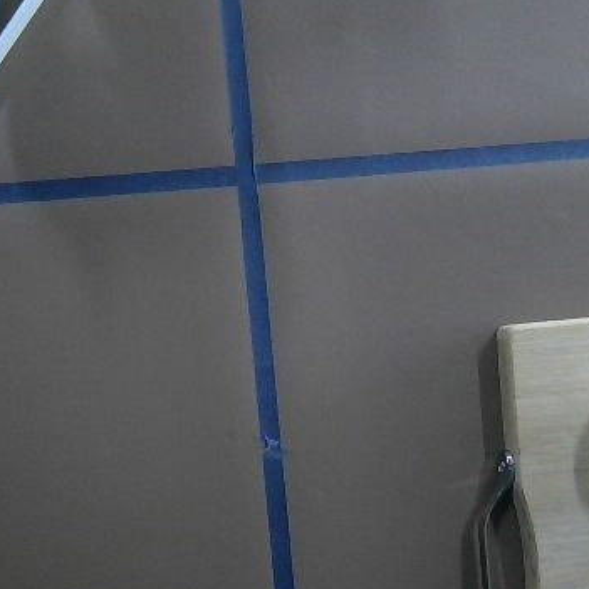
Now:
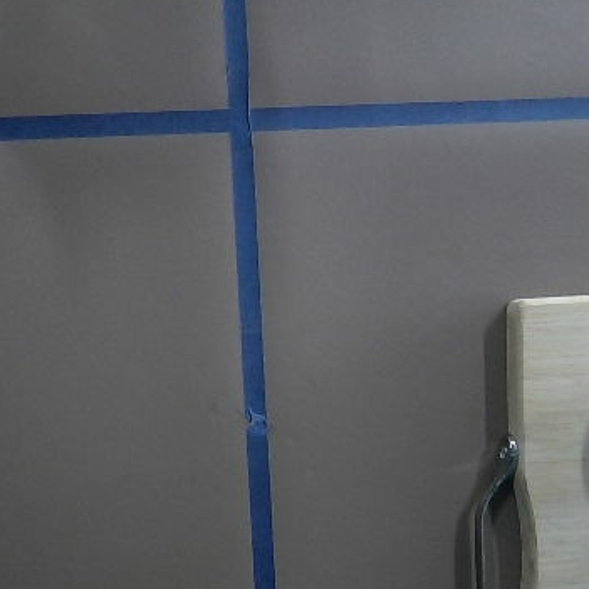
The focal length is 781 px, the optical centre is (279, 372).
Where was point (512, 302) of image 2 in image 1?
[501, 328]
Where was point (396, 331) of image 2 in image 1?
[397, 359]
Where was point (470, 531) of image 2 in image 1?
[475, 542]
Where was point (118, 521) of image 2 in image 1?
[147, 545]
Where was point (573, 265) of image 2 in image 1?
[555, 292]
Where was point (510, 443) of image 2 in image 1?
[507, 458]
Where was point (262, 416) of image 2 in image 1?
[277, 441]
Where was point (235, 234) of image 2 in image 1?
[246, 276]
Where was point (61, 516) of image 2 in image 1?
[94, 542]
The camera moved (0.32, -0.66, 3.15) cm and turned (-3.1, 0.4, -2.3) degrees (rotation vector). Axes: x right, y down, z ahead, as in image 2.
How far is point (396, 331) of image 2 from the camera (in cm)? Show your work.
Match in image 1: (397, 359)
Lens distortion: small
With the camera's turn undone = (397, 359) rotated by (3.1, -0.4, 2.3) degrees = (393, 321)
Parallax in y = 321 - 331 = -10 px
Pixels from centre = 321 - 372 = -51 px
Depth = (focal length * move down - pixels from centre * move ahead) / parallax = (781 * (-0.66) - (-51) * 3.15) / (-10) = (-515.46 - (-160.65)) / (-10) = -354.81 / (-10) = 35.5 cm
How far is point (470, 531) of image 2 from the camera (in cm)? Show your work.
Match in image 1: (475, 542)
Lens distortion: small
With the camera's turn undone = (475, 542) rotated by (3.1, -0.4, 2.3) degrees = (461, 505)
Parallax in y = 505 - 531 = -26 px
Pixels from centre = 505 - 372 = 133 px
Depth = (focal length * move down - pixels from centre * move ahead) / parallax = (781 * (-0.66) - 133 * 3.15) / (-26) = (-515.46 - 418.95) / (-26) = -934.41 / (-26) = 35.9 cm
